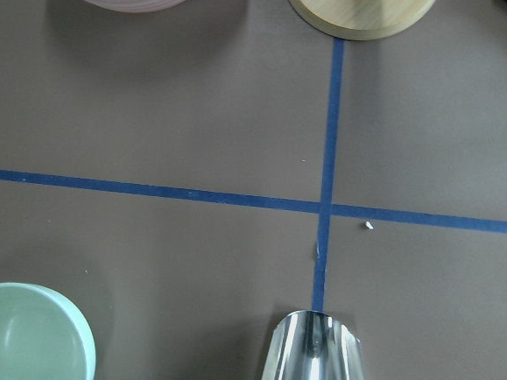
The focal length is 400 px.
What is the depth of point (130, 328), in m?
0.37
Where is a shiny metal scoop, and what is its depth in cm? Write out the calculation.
Pixel: (313, 347)
Opposite edges: (271, 345), (359, 345)
Size in pixels = 359 - 271 = 88 px
True size ≈ 7.4 cm
Distance from the camera = focal length · true size / size in pixels = 400 · 7.4 / 88 = 33.6 cm
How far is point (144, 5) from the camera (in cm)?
35.3
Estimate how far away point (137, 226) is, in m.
0.38
